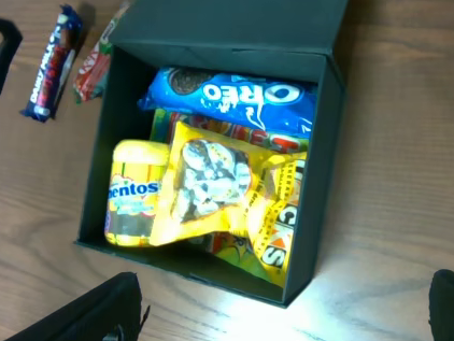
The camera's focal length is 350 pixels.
If I wanted my jaws lined up with the blue Oreo packet at pixel (265, 103), how far would I slide sideways in mm? A rough figure will do.
=> 14 mm to the left.
Along the approach direction, how far must the gripper still advance to reach the blue Oreo packet at pixel (265, 103)?
a) 220 mm
b) 131 mm
c) 78 mm
=> a
